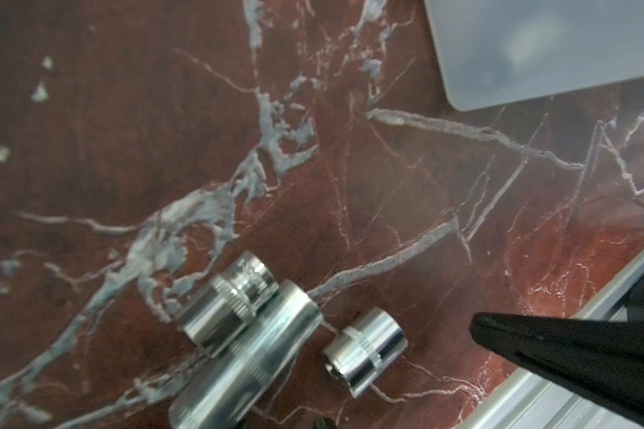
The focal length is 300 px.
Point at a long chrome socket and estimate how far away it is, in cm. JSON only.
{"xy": [215, 400], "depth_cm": 7.9}
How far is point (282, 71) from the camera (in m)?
0.091
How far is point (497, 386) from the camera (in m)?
0.155
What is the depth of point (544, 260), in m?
0.160
